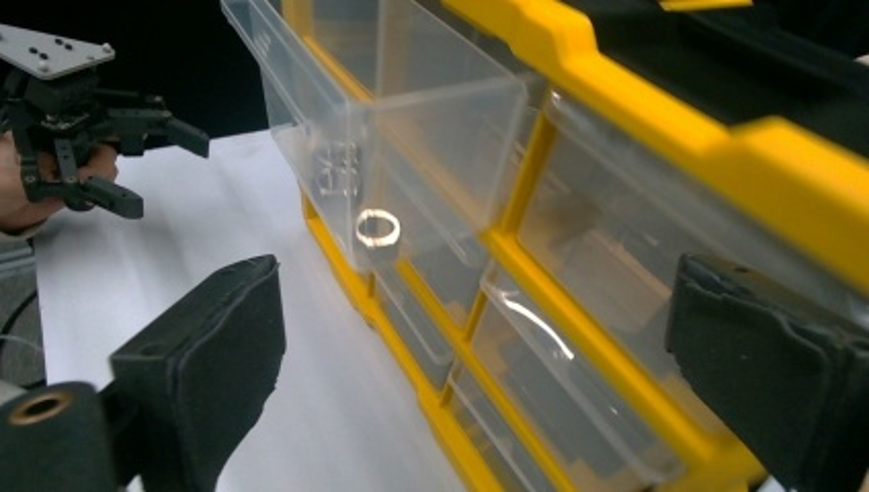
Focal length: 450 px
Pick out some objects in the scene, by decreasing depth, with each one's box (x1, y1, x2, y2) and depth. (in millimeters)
1. clear plastic drawer: [375, 266, 455, 389]; 322 mm
2. clear plastic drawer: [449, 365, 555, 492]; 274 mm
3. clear plastic drawer: [410, 238, 490, 328]; 273 mm
4. clear plastic drawer: [471, 266, 685, 492]; 208 mm
5. yellow storage drawer cabinet: [221, 0, 869, 492]; 199 mm
6. clear plastic drawer: [519, 92, 869, 433]; 166 mm

